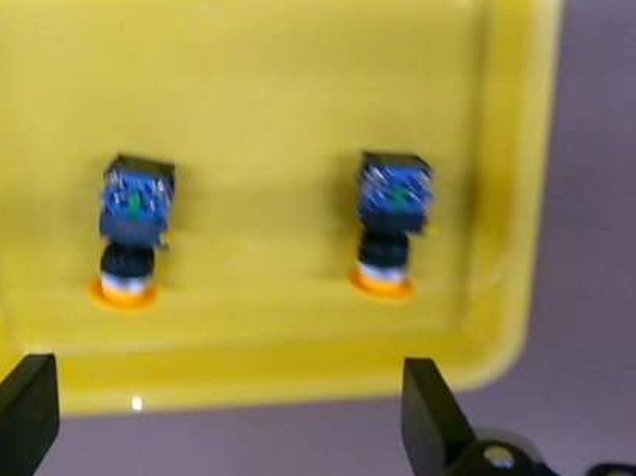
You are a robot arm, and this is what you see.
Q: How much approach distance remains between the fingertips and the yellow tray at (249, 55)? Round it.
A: 16 cm in the pointing direction.
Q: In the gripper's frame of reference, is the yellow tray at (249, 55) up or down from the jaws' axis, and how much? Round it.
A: It's 10 cm up.
